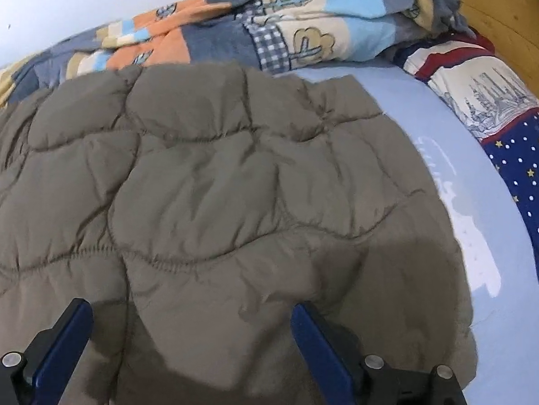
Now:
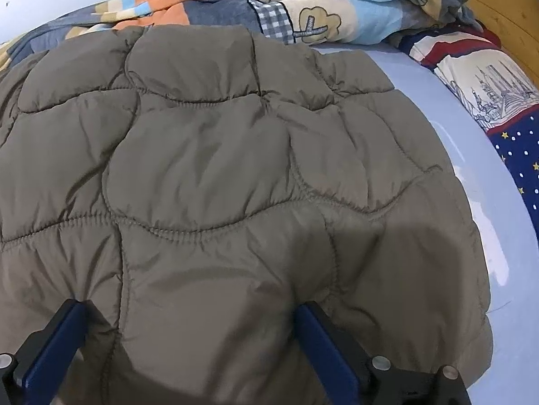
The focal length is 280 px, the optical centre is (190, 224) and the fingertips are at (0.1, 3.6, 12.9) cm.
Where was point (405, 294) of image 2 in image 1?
[386, 310]
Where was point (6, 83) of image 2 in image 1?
[15, 119]
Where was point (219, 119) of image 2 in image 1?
[213, 156]
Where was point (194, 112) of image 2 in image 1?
[190, 151]
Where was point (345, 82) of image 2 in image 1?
[335, 109]
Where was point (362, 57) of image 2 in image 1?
[351, 82]
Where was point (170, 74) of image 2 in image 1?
[167, 115]
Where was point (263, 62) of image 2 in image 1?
[255, 97]
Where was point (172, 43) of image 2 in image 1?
[169, 83]
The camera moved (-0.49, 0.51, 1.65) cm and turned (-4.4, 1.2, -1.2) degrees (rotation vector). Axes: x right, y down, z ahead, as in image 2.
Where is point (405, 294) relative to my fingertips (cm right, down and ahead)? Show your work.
Match in image 1: (386, 310)
Lens distortion: too large to triangulate
Depth by eye ≈ 9.4 cm
Right of the camera ≈ 9.6 cm
Down from the camera ≈ 3.1 cm
Offset = (right, down, depth) − fingertips = (9.6, 3.1, 9.4) − (0.1, 3.6, 12.9) = (9.5, -0.5, -3.5) cm
Would closing now pinch that exact spot? no
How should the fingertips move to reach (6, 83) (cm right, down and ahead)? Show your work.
Match in image 1: (15, 119)
Lens distortion: too large to triangulate
Depth by eye ≈ 17.9 cm
Right of the camera ≈ -15.9 cm
Down from the camera ≈ -12.1 cm
Offset = (right, down, depth) − fingertips = (-15.9, -12.1, 17.9) − (0.1, 3.6, 12.9) = (-16.0, -15.7, 5.0) cm
Would closing now pinch that exact spot? no
